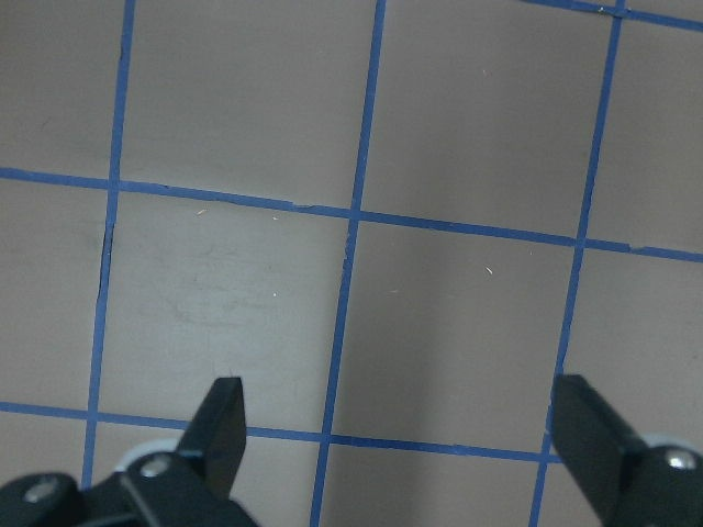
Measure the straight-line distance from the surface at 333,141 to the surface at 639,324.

About 38.3 centimeters

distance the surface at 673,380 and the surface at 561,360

About 12.9 centimeters

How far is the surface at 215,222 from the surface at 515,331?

About 33.3 centimeters

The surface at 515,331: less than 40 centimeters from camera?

No

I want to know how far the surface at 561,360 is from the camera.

About 54.6 centimeters

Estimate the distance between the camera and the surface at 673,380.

About 55.6 centimeters

